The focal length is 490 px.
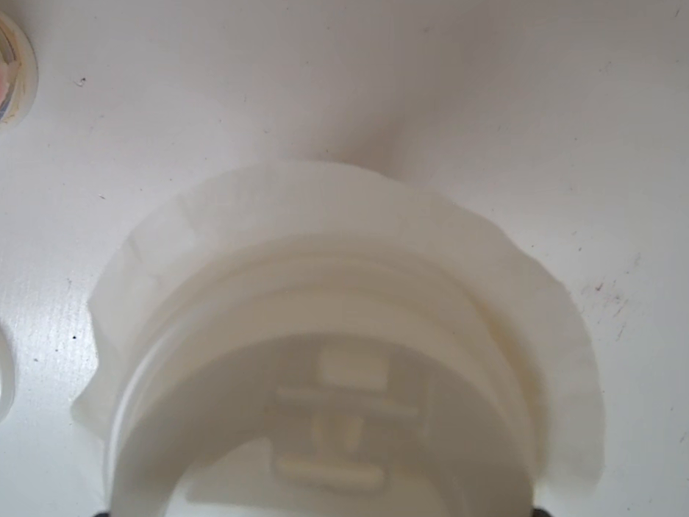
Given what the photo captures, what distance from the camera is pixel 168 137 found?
25.3 centimetres

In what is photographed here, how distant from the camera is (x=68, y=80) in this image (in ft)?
0.798

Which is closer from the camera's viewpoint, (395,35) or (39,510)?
(395,35)

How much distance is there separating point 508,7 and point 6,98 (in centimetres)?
24.4

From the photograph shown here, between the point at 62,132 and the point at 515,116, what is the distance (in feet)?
0.781

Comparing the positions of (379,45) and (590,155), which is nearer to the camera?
(379,45)

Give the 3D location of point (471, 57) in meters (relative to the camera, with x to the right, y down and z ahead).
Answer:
(0.065, -0.097, 0.262)

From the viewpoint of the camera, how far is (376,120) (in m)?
0.262

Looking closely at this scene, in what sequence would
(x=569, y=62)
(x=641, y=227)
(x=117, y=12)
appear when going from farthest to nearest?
(x=641, y=227), (x=569, y=62), (x=117, y=12)

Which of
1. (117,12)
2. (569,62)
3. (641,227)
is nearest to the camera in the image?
(117,12)

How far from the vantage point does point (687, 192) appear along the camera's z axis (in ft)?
0.941

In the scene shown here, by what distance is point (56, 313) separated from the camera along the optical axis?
0.266m

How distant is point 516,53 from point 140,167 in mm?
204

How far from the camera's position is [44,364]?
27.1 centimetres

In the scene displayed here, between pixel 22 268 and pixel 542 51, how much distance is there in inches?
11.73

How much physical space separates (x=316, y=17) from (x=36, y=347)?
0.228m

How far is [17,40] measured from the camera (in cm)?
22.0

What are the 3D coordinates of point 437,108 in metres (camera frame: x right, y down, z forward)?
(0.048, -0.073, 0.265)

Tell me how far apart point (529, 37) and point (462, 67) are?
37mm

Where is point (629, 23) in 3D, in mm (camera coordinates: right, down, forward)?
(146, -113, 267)

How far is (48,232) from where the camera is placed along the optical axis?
0.257 meters

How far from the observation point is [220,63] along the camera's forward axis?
24.9 cm

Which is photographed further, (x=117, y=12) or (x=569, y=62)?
(x=569, y=62)
